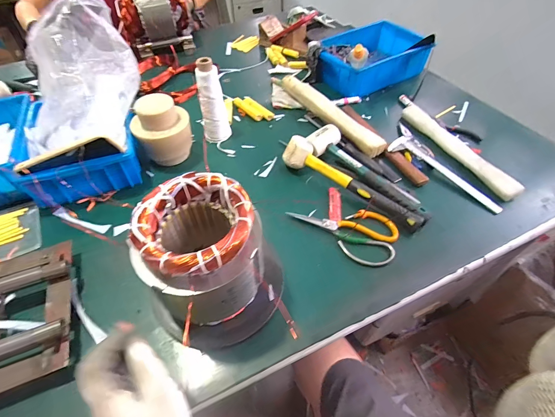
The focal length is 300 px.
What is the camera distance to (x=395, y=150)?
638 millimetres

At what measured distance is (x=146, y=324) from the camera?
0.416 m

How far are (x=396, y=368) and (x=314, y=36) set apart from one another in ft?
4.013

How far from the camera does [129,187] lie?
58.6cm

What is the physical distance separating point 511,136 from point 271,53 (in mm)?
695

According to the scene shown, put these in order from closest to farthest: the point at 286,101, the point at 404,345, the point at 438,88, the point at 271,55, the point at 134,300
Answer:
the point at 134,300 → the point at 286,101 → the point at 438,88 → the point at 271,55 → the point at 404,345

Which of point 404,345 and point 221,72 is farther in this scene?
point 404,345

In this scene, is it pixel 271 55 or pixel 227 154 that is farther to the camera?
pixel 271 55

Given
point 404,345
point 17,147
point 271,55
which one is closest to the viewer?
point 17,147

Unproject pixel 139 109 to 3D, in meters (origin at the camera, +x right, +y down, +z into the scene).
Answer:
(-0.259, -0.186, 0.546)

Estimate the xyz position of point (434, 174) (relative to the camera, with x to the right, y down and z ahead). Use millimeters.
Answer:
(313, -69, 602)

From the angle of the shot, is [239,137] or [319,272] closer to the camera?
[319,272]

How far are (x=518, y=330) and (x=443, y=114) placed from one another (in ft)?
2.268

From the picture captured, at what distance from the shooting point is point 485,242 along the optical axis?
1.834 ft

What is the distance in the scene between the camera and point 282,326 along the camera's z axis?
0.424 m

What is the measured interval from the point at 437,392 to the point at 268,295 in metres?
0.960

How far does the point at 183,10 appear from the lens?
930 millimetres

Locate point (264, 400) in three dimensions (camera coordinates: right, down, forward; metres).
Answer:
(-0.048, 0.667, 1.036)

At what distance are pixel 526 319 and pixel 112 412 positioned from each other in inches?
41.81

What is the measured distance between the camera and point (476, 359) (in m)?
1.091

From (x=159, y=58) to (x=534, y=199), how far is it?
3.348ft

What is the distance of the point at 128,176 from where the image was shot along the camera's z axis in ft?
1.854

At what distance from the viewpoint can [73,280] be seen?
45.6cm
